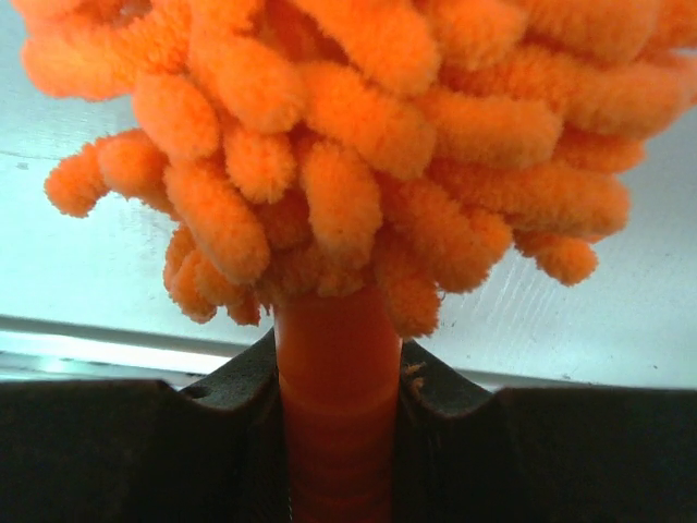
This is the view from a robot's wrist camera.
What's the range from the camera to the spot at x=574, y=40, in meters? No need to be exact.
Roughly 0.05 m.

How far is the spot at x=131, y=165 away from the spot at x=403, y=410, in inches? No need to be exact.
About 2 in, straight-line.

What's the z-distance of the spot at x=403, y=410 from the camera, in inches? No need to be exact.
About 3 in.

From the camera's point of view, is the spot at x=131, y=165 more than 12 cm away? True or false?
false

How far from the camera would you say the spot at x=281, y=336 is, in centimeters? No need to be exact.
It's 8 cm away.

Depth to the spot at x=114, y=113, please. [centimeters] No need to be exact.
Somewhere near 12 cm.

